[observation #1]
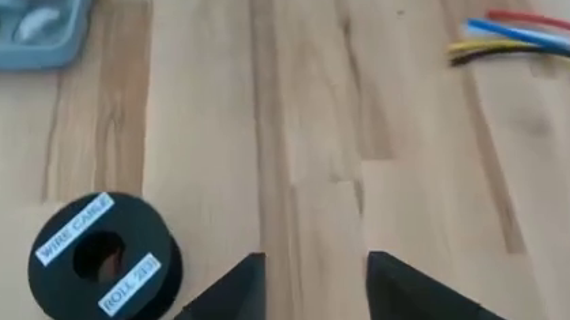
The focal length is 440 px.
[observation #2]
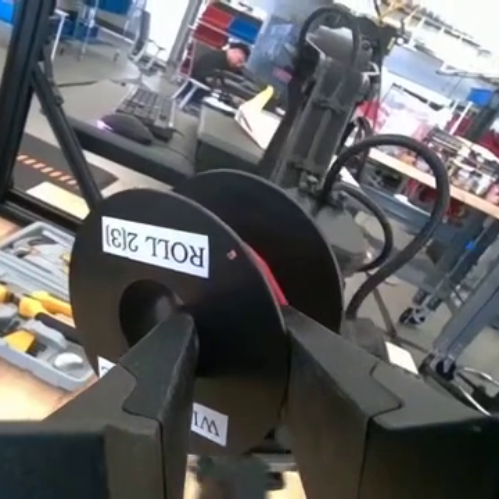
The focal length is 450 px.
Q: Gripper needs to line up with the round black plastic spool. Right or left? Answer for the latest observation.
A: Left.
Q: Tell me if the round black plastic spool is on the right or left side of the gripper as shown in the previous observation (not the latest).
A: Left.
